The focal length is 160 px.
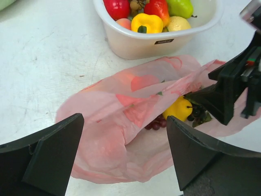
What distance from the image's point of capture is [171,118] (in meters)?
0.133

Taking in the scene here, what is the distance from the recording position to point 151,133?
40.5 cm

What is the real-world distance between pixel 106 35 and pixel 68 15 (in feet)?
0.472

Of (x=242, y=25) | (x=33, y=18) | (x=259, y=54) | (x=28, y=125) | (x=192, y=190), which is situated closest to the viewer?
(x=192, y=190)

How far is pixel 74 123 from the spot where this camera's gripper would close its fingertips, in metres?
0.045

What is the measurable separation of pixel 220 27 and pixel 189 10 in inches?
7.32

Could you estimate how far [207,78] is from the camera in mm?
325

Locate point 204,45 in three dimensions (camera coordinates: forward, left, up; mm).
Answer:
(500, -235, 171)

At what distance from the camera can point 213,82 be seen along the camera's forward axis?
0.330 meters

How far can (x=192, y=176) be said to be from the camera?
0.088 meters

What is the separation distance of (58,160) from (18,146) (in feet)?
0.105

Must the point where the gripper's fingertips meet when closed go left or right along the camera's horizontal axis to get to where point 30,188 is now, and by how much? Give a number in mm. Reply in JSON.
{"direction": "left", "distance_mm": 42}

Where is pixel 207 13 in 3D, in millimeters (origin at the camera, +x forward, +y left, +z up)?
(373, -185, 204)

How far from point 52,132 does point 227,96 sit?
0.658 feet

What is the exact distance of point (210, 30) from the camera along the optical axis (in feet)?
1.702

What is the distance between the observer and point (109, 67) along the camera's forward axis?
1.418 feet

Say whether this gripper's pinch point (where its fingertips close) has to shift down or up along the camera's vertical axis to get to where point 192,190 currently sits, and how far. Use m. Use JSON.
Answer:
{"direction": "down", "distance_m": 0.033}

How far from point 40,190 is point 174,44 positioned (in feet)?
1.292

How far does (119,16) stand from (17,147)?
0.415 metres

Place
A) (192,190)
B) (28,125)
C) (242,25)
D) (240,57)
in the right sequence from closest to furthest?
(192,190), (240,57), (28,125), (242,25)

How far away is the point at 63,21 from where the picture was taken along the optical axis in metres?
0.445

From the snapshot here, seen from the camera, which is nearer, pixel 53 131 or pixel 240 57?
pixel 53 131

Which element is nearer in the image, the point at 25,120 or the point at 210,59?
the point at 25,120

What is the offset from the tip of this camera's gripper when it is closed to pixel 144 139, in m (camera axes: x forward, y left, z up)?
(0.250, -0.043, -0.081)

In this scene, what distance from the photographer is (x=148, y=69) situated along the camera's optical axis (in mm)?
381

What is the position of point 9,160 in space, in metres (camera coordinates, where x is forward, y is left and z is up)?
(0.060, 0.046, -0.023)

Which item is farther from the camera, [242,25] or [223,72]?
[242,25]
